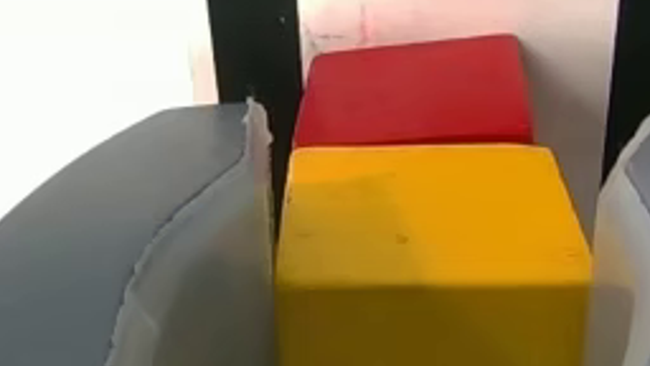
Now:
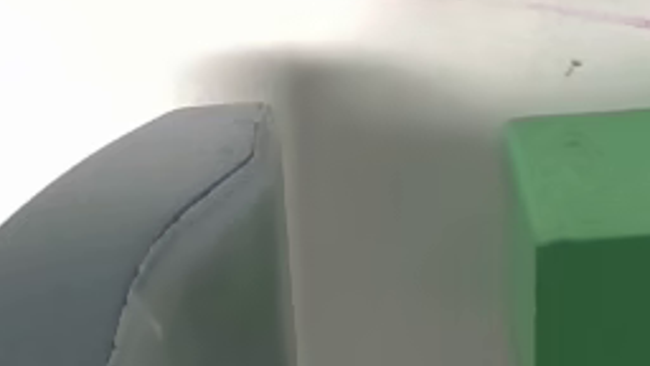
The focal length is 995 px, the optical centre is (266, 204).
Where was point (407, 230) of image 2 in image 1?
out of view
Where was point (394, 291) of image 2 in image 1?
out of view
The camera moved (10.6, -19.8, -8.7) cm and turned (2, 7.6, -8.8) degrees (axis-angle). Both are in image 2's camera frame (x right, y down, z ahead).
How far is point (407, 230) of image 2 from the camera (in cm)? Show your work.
Same point in image 1: out of view, so can't triangulate
Depth ≈ 18.0 cm
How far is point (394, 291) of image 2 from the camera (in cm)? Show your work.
Same point in image 1: out of view, so can't triangulate
Depth ≈ 18.7 cm
